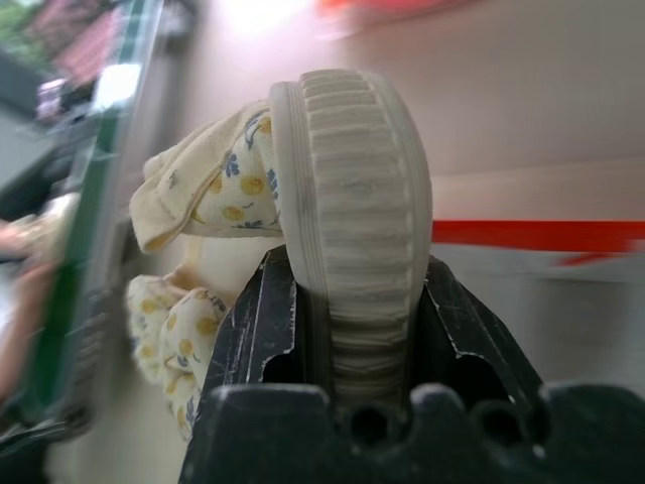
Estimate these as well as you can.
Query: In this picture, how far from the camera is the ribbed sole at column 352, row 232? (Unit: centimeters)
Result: 6.4
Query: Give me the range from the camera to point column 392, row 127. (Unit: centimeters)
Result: 6.9
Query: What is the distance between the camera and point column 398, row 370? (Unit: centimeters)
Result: 7.1
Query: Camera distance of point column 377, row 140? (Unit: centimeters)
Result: 6.8
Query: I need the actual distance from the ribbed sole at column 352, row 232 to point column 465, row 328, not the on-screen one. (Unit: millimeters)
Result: 23
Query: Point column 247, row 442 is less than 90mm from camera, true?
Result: yes
